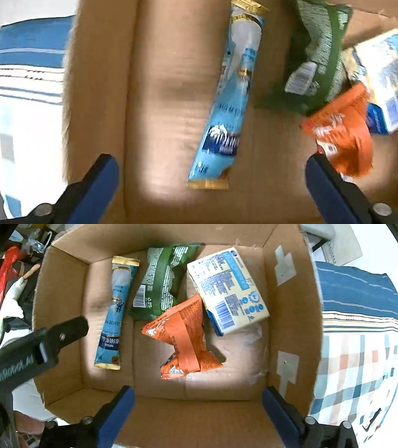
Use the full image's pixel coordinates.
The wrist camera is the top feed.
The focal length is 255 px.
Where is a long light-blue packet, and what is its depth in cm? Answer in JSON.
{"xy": [234, 93], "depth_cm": 20.6}
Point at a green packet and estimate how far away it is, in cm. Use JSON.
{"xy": [313, 56], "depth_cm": 19.3}
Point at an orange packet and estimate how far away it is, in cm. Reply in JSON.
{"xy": [346, 130], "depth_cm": 18.4}
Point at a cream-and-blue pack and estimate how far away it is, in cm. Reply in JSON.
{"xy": [387, 80], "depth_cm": 19.6}
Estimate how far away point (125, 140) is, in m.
0.22
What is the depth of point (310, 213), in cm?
22.4
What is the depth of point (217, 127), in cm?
20.4
